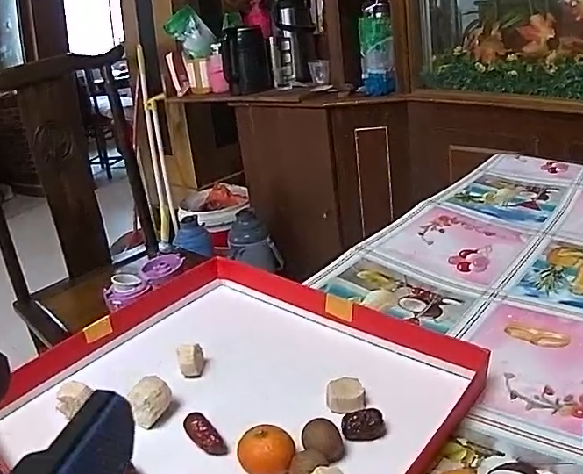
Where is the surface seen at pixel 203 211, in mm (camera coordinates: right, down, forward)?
(-327, -96, 1990)

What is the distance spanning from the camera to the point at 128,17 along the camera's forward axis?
2.237 meters

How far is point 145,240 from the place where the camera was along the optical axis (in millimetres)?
1347

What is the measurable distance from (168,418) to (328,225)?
1469 mm

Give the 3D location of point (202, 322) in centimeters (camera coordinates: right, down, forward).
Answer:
(-7.3, 6.9, 43.6)

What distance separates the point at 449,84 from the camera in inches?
60.30

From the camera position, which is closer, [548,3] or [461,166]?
[548,3]

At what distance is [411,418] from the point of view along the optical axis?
1.046 feet

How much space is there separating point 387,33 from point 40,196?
3.196m

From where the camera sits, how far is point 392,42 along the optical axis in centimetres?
154.0

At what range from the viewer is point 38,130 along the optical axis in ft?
3.677

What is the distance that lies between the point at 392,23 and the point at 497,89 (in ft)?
1.237

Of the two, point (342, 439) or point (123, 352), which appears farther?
point (123, 352)

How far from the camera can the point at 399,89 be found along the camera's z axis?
5.232ft

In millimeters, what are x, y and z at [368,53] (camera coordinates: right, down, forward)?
(227, -563, 1573)

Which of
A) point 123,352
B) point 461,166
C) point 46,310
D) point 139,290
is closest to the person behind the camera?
point 123,352

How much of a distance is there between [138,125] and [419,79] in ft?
4.338

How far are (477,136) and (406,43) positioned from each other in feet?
1.180

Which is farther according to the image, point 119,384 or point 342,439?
point 119,384

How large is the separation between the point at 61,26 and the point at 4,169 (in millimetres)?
1290

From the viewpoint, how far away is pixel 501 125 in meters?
1.408

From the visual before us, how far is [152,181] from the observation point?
8.053ft

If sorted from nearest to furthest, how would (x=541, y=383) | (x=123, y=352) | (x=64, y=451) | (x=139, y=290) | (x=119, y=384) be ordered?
(x=64, y=451)
(x=541, y=383)
(x=119, y=384)
(x=123, y=352)
(x=139, y=290)
